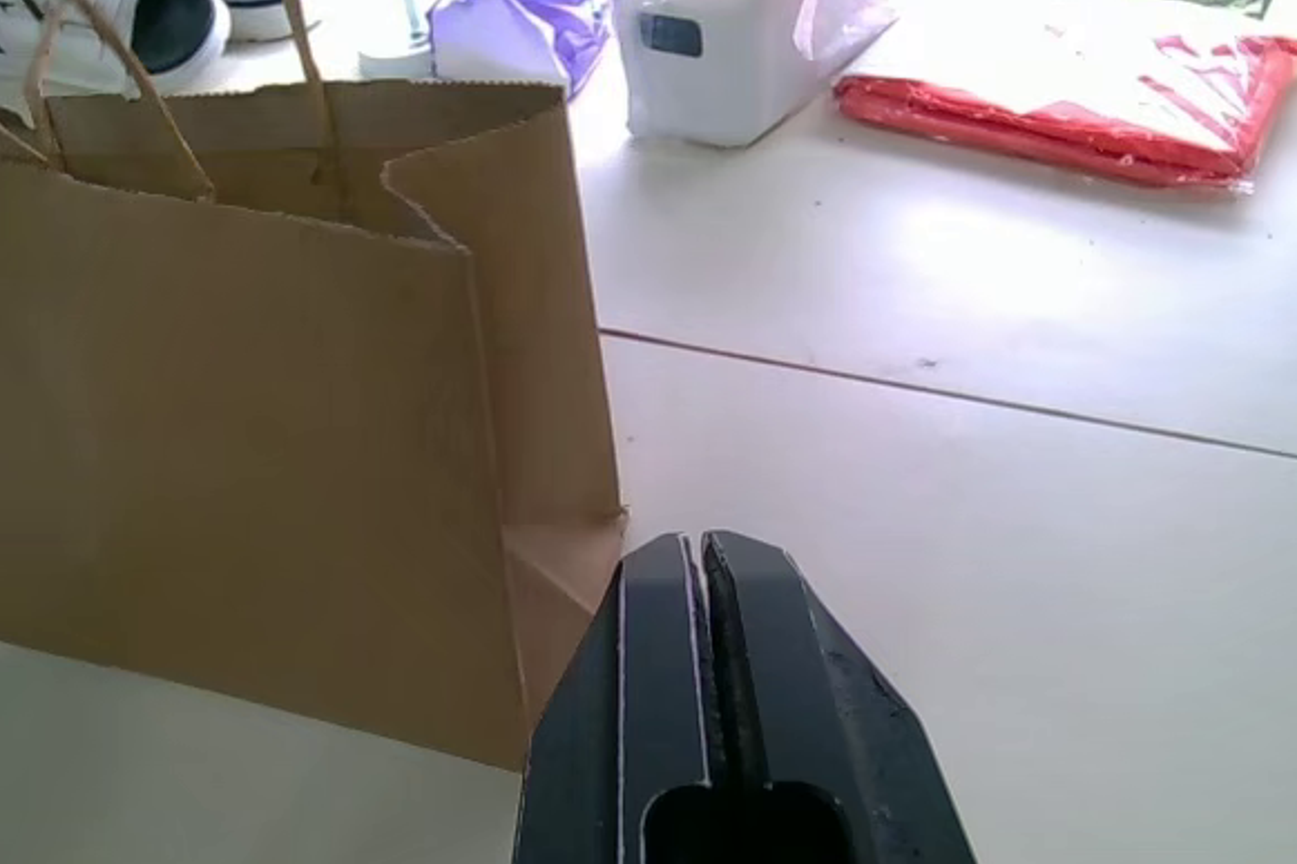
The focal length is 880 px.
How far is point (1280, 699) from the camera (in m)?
0.24
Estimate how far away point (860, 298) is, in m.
0.38
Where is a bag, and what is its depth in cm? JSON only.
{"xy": [268, 445], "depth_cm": 19.6}
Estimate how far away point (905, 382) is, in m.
0.34
